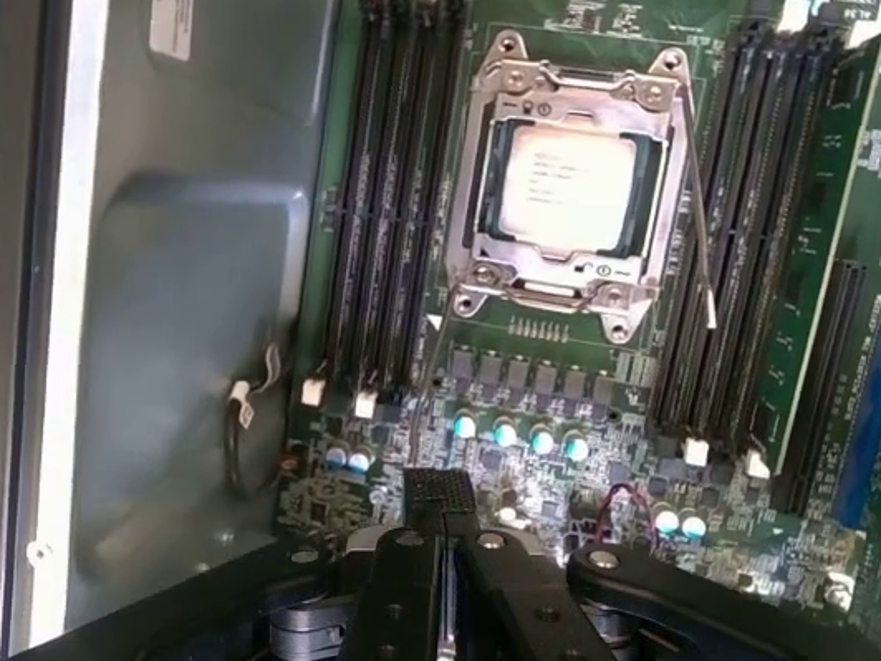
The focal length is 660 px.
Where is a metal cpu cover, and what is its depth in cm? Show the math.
Pixel: (573, 156)
Opposite edges: (549, 309), (589, 72)
Size in the image = √((589 − 549)² + (309 − 72)²) = 240 px
Actual size ≈ 8.2 cm
Distance from the camera = focal length × actual size / size in the image = 660 × 8.2 / 240 = 22.5 cm
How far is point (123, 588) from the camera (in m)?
0.158
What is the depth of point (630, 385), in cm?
23.7
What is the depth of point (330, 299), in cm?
25.2
